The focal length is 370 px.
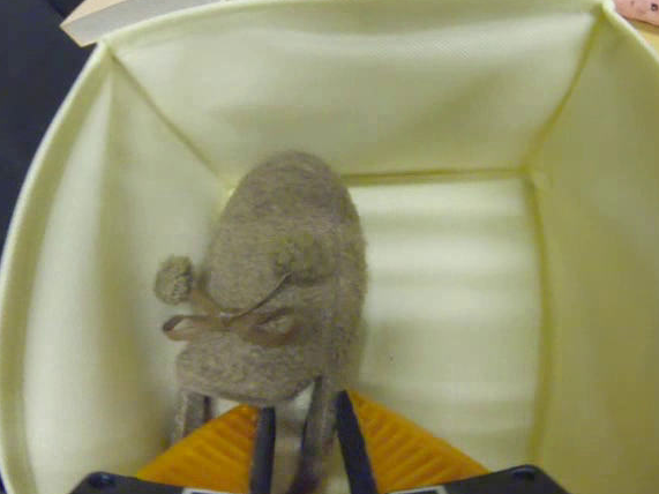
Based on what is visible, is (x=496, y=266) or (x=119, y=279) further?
(x=496, y=266)

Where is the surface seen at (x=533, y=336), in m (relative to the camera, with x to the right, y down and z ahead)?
(0.119, 0.061, 0.187)

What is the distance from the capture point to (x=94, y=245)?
0.102 meters

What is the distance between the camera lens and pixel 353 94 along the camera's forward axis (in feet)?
0.450

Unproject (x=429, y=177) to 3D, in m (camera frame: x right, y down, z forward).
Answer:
(0.064, -0.050, 0.226)

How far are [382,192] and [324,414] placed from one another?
155 millimetres

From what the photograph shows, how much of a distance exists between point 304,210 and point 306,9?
9.5 cm

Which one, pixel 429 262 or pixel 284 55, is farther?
pixel 429 262

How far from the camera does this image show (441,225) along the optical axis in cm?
21.7

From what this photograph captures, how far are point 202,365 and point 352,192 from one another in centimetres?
14.9

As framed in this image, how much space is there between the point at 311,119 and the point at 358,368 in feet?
0.482

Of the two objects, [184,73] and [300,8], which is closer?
[300,8]

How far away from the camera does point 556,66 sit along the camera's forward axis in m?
0.110

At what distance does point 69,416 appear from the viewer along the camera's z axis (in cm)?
8.0

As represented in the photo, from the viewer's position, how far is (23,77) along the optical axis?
1.532 ft

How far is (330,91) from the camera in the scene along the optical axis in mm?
136

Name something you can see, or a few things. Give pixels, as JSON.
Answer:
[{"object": "storage box", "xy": [650, 271]}]

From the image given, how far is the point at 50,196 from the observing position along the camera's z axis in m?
0.082
